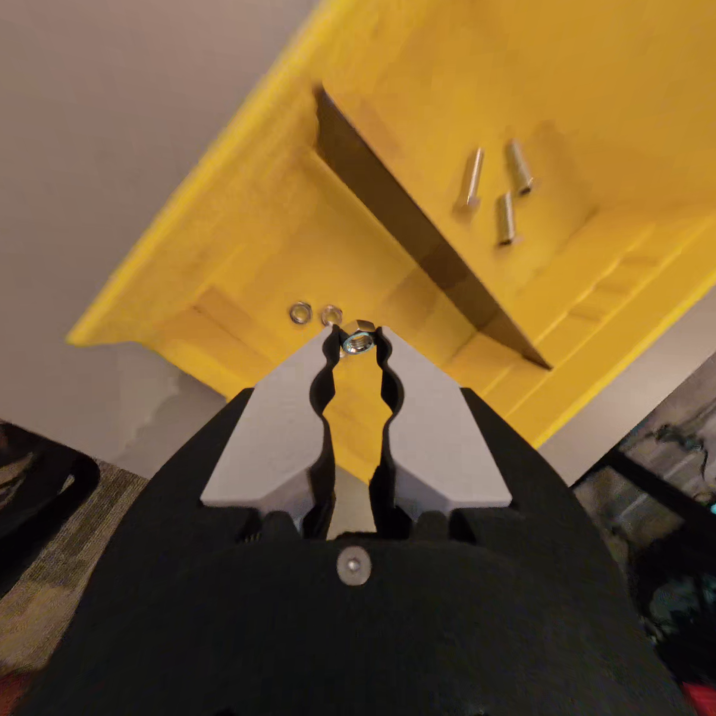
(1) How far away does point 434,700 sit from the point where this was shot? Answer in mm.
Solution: 37 millimetres.
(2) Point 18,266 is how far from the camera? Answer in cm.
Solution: 18.5 centimetres.
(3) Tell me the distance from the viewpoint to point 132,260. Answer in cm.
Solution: 10.7 centimetres.
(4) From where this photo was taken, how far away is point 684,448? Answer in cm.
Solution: 147.1 centimetres.
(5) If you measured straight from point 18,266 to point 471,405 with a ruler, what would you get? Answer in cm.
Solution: 27.0 centimetres.
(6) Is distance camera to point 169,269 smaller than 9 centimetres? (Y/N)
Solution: N.
